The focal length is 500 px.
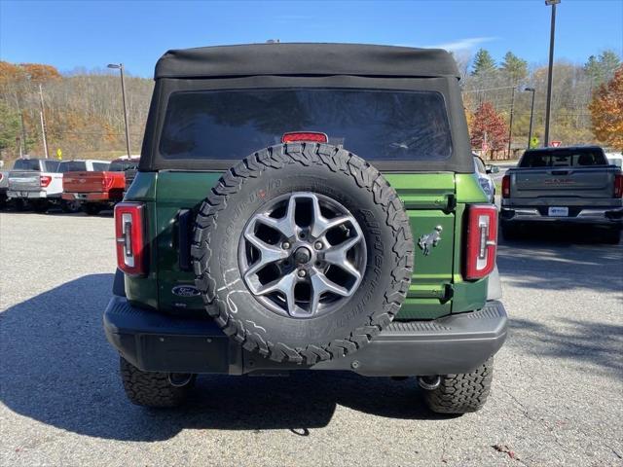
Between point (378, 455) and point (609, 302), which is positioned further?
point (609, 302)

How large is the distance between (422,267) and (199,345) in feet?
4.02

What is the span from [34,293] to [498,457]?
575cm

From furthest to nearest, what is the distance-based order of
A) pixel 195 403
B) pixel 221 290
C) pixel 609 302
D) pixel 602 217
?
pixel 602 217, pixel 609 302, pixel 195 403, pixel 221 290

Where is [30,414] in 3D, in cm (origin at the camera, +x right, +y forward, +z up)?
(-181, 325, -117)

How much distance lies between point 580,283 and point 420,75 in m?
5.18

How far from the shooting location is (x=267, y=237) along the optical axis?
8.30 feet

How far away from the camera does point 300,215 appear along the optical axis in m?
2.48

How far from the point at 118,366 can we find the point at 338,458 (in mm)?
2099

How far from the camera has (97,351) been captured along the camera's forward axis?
4305 mm

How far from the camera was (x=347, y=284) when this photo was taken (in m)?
2.41

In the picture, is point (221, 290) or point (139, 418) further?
point (139, 418)

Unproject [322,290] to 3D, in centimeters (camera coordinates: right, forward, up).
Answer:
(5, 234, -26)

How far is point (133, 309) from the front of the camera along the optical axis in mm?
2791

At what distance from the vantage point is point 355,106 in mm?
2879

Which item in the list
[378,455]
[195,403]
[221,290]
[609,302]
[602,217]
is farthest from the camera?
[602,217]

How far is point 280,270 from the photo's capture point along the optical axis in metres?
2.41

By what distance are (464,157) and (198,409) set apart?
7.63ft

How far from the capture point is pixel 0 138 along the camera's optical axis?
71.4 m

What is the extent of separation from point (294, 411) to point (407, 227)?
1.64 m

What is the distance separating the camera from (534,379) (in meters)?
3.75

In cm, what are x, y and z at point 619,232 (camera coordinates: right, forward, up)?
(596, 977, 3)
